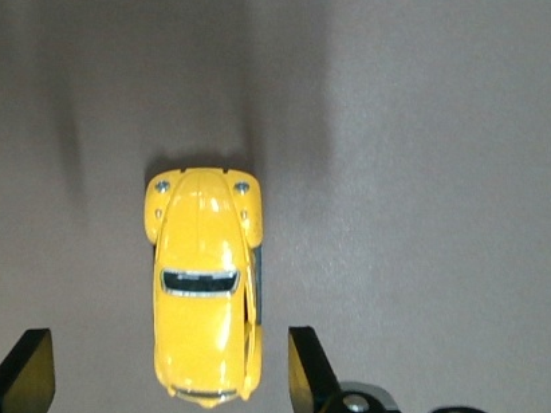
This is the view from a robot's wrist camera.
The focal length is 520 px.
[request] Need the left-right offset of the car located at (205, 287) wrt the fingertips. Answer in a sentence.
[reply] The left/right gap between the gripper fingers and the car located at (205, 287) measures 1.1 cm right.
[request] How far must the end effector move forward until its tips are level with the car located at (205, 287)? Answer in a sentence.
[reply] Measured along the approach axis, the fingertips are short of the car located at (205, 287) by 2.0 cm.
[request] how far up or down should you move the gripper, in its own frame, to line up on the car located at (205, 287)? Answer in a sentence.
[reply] To bring the jaws onto the car located at (205, 287) vertically in the wrist view, the gripper should travel 1.1 cm up.
